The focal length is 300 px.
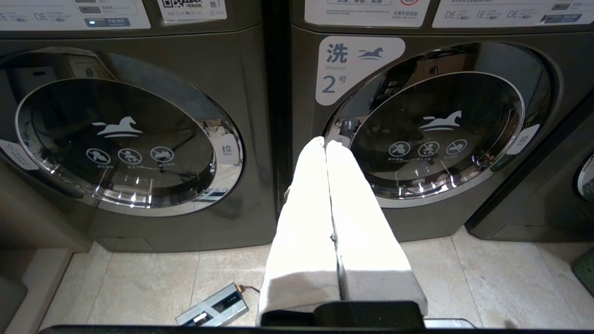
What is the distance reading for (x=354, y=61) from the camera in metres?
0.545

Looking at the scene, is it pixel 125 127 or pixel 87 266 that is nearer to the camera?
pixel 125 127

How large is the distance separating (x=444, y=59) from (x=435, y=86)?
0.226 ft

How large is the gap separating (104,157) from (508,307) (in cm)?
134.4

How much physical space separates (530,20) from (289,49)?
0.404 m

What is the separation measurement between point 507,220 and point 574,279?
14.13 inches

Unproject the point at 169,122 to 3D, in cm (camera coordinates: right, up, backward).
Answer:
(-27.5, 10.4, -65.6)

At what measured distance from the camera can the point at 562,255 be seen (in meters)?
1.184

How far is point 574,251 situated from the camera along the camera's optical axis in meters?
1.195

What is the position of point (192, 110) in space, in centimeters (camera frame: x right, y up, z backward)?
(-21.7, 12.5, -62.9)

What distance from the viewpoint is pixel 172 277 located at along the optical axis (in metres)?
1.105

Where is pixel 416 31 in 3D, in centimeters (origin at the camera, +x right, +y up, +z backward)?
(19.6, 23.1, -50.5)

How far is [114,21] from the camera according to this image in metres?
0.465

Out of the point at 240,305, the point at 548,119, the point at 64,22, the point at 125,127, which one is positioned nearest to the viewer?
the point at 64,22

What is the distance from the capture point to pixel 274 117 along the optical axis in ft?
2.346

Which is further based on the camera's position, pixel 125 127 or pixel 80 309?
pixel 80 309

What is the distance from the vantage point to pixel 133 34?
1.592 feet

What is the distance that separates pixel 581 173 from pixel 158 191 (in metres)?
1.173

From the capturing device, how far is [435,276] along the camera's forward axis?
1126mm

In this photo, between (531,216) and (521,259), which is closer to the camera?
(531,216)

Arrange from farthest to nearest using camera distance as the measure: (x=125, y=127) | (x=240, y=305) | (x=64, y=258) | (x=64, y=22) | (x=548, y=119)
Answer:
(x=64, y=258) > (x=240, y=305) > (x=548, y=119) > (x=125, y=127) > (x=64, y=22)

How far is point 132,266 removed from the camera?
1.128m

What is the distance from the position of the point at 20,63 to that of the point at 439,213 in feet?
3.725
